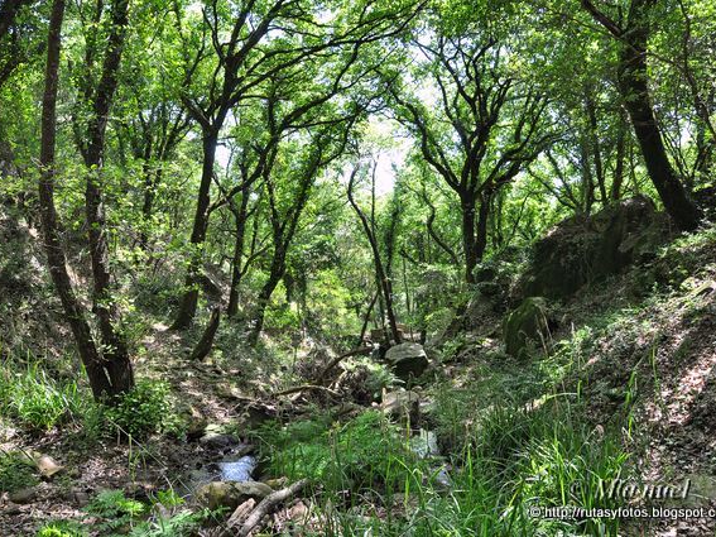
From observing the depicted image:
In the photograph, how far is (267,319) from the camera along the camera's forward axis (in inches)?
622

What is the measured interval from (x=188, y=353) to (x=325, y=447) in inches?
299

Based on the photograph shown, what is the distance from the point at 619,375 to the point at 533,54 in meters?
5.53

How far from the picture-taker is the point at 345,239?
2738 cm

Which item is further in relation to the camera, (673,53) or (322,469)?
(673,53)

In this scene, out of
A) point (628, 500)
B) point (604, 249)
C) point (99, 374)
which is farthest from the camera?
point (604, 249)

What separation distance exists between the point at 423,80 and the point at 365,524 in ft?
55.4

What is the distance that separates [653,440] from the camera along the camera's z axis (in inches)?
190

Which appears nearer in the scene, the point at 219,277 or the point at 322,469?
the point at 322,469

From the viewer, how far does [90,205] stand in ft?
23.0

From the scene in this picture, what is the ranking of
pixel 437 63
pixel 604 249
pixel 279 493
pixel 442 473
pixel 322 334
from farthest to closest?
pixel 322 334 > pixel 437 63 > pixel 604 249 > pixel 442 473 > pixel 279 493

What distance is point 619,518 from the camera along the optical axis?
11.5 feet

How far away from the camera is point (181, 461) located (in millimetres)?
7061

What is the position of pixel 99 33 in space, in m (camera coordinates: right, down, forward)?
(-3.69, -3.34, 7.23)

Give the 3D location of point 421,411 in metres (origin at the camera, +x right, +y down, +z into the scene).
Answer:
(1.04, 2.36, 8.47)

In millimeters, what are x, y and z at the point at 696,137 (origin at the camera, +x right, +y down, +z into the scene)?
(8766, -3404, 13388)

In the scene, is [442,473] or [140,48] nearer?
[442,473]

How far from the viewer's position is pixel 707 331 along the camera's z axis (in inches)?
243

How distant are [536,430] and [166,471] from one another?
181 inches

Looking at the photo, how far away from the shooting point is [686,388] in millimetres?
5439

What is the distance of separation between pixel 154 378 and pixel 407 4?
997cm

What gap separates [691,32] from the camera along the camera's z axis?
6.25 meters

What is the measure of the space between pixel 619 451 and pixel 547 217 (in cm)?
2623
